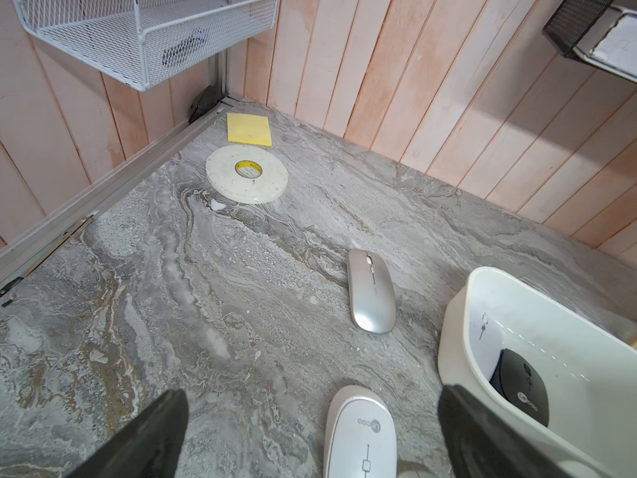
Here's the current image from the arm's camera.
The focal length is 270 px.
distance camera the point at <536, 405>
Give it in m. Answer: 0.267
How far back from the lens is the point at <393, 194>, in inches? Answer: 19.1
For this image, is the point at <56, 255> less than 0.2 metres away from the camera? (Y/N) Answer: N.
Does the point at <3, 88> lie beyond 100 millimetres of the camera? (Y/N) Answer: Y.
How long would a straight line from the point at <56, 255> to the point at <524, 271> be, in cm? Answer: 63.3
